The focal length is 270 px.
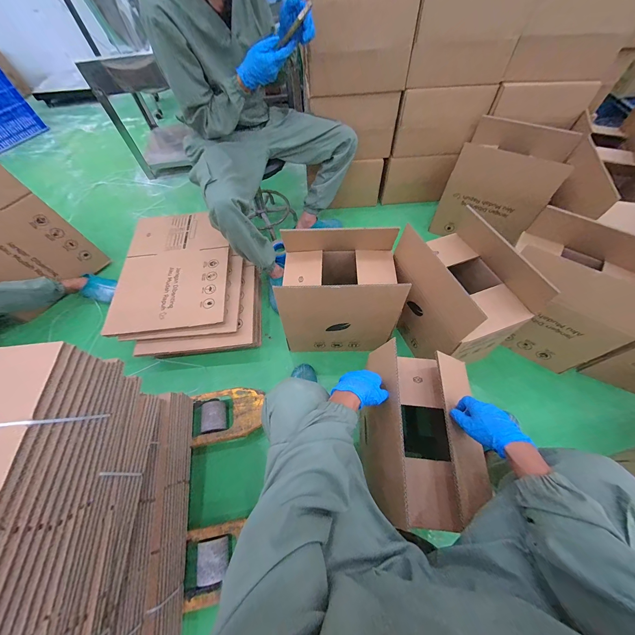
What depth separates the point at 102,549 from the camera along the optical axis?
0.440m

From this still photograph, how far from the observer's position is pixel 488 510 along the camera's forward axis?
17.36 inches

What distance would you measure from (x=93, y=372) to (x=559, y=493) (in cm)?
74.5

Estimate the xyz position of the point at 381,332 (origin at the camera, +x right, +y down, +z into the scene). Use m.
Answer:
(0.221, 0.053, 0.923)

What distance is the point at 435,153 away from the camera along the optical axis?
47.55 inches

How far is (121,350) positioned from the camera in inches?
41.57

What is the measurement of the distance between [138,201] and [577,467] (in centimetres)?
207.1

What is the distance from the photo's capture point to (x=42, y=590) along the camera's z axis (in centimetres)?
35.2

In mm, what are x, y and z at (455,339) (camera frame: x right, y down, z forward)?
(393, 63, 760)

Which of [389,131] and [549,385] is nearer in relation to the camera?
[549,385]

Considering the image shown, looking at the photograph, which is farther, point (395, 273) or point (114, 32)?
point (114, 32)

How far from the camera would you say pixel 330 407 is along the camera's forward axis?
1.452 ft

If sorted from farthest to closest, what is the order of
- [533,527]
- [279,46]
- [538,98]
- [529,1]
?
1. [538,98]
2. [529,1]
3. [279,46]
4. [533,527]

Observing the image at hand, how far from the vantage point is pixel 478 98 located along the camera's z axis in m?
1.042

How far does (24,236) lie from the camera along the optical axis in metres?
1.052

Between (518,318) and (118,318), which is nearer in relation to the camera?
(518,318)

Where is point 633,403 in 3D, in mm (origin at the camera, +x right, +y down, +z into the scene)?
(1077, 293, 911)

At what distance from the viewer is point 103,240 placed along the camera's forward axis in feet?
4.578

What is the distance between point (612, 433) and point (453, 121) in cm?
128.3

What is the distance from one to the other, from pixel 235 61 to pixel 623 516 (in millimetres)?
1341

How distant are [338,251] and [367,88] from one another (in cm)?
72.4

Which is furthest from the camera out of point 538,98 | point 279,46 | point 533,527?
point 538,98

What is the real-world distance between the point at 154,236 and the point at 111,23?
2.940ft
